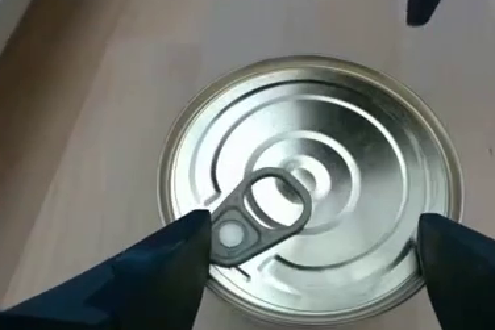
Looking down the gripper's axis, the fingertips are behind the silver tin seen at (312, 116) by 0.029 m.
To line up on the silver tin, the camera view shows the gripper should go up.
